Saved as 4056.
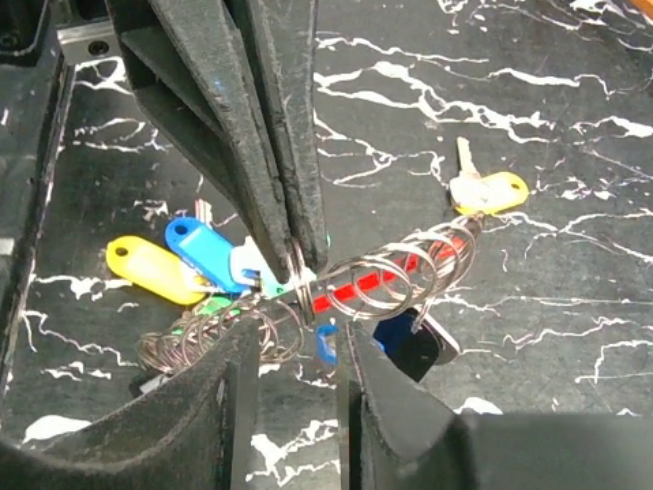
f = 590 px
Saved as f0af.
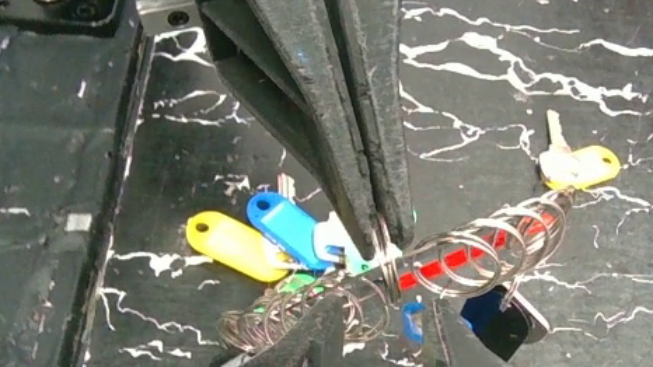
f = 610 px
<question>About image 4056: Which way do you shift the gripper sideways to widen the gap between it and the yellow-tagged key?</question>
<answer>right</answer>
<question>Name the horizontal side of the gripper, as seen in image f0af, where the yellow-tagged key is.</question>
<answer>left</answer>
